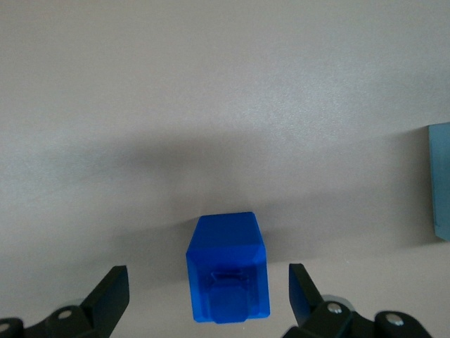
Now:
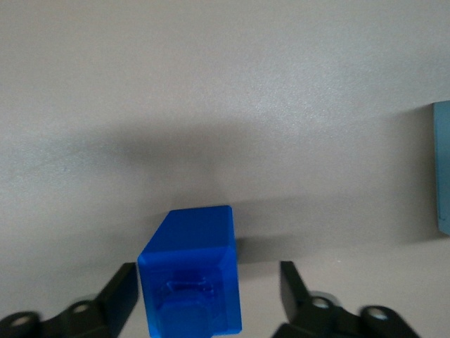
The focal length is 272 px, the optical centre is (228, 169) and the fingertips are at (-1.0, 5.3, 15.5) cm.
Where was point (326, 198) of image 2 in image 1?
[336, 206]
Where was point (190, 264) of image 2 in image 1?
[229, 258]
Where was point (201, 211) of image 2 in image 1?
[228, 216]
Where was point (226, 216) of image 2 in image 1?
[252, 220]
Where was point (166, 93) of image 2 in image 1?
[181, 103]
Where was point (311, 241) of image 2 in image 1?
[323, 244]
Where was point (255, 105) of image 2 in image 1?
[269, 119]
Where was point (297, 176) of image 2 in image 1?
[310, 186]
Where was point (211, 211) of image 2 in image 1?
[237, 216]
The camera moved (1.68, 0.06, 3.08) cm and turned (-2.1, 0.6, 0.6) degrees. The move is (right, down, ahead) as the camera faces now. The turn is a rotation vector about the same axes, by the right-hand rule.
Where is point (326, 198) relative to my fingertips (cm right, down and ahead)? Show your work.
Match in image 1: (336, 206)
Lens distortion: small
With the camera's turn undone = (336, 206) rotated by (2.1, -0.6, -0.6) degrees = (333, 195)
Parallax in x = 333 − 326 = 7 px, too small to triangulate
Depth ≈ 19.1 cm
Right of the camera = (x − centre x) × depth ÷ focal length = (326 − 228) × 19.1 ÷ 272 = 6.9 cm
Down from the camera = (y − centre y) × depth ÷ focal length = (198 − 169) × 19.1 ÷ 272 = 2.0 cm
From the fingertips = (right, down, depth) − fingertips = (6.9, 2.0, 19.1) − (-1.0, 5.3, 15.5) = (7.9, -3.3, 3.6) cm
If I closed now, would that point be between the fingertips? no
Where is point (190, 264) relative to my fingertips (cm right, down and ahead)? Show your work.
Match in image 1: (229, 258)
Lens distortion: small
With the camera's turn undone = (229, 258) rotated by (2.1, -0.6, -0.6) degrees = (227, 247)
Parallax in x = 227 − 190 = 37 px
Pixels from centre = 227 − 228 = -1 px
Depth = (focal length × move right − pixels from centre × move ahead) ÷ parallax = (272 × 1.68 − (-1) × 3.08) ÷ 37 = (456.96 − (-3.08)) ÷ 37 = 460.04 ÷ 37 = 12.4 cm
Right of the camera = (x − centre x) × depth ÷ focal length = (190 − 228) × 12.4 ÷ 272 = -1.7 cm
Down from the camera = (y − centre y) × depth ÷ focal length = (264 − 169) × 12.4 ÷ 272 = 4.3 cm
From the fingertips = (right, down, depth) − fingertips = (-1.7, 4.3, 12.4) − (-1.0, 5.3, 15.5) = (-0.7, -1.0, -3.1) cm
If I closed now, would that point be between the fingertips? maybe
